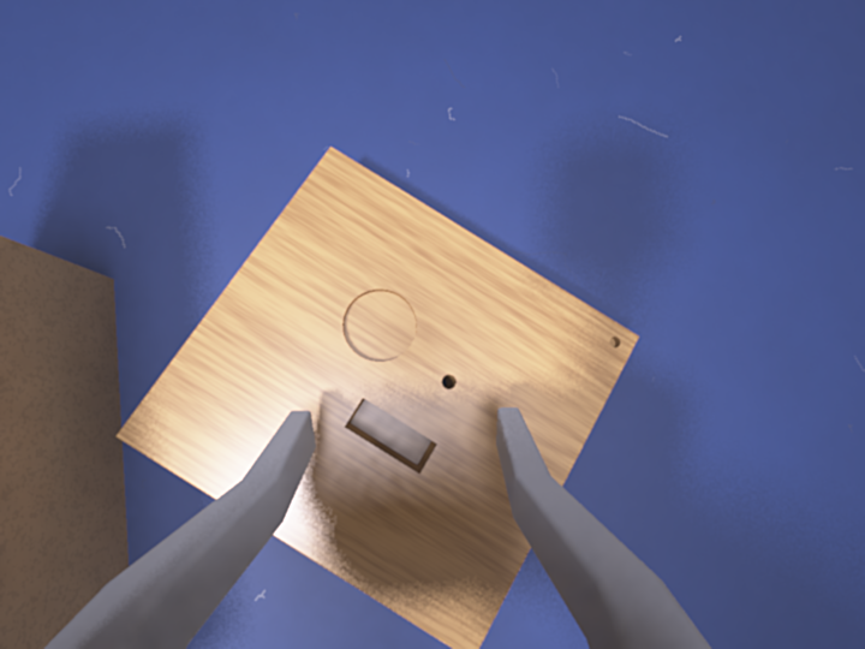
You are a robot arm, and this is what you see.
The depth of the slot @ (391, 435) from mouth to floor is 1.8 cm.
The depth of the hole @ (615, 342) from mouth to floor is 0.4 cm.
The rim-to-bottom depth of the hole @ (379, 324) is 0.4 cm.
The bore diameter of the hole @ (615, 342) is 0.4 cm.
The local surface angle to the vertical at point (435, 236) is 90 degrees.
